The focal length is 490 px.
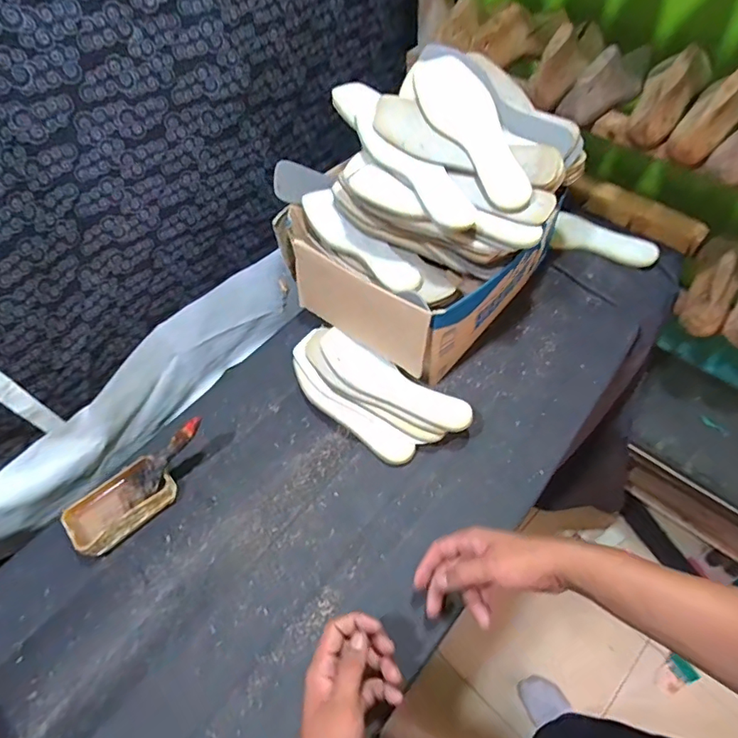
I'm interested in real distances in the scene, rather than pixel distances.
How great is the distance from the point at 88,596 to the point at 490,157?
2.436 ft

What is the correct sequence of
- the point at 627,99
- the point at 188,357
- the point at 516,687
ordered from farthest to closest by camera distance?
the point at 516,687
the point at 188,357
the point at 627,99

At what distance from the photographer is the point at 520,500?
0.642 metres

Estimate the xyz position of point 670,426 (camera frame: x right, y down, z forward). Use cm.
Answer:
(58.0, 11.2, 94.9)

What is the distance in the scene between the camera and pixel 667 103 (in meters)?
0.663

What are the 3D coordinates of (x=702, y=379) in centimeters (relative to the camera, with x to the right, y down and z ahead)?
(68.8, 2.1, 101.8)

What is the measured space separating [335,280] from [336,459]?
0.253 m

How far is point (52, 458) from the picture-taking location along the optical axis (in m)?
0.784

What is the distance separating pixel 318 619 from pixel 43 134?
66.7 cm

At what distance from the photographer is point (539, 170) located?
24.59 inches

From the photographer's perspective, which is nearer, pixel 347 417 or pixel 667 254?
pixel 347 417

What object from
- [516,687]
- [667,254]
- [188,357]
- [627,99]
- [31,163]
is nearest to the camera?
[31,163]

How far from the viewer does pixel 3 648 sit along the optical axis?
57.6 centimetres

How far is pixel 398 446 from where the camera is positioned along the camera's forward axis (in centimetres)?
67.2

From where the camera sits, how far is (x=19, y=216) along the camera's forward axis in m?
0.603

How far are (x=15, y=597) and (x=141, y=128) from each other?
61.9cm

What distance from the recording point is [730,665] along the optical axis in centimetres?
39.4

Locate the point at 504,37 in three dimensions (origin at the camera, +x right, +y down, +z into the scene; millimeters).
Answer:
(214, -524, 778)

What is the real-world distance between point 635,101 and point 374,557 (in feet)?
2.490

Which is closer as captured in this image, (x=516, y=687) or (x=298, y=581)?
(x=298, y=581)

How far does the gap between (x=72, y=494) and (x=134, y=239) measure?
1.559ft

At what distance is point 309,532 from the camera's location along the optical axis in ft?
2.055

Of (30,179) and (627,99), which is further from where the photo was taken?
(627,99)
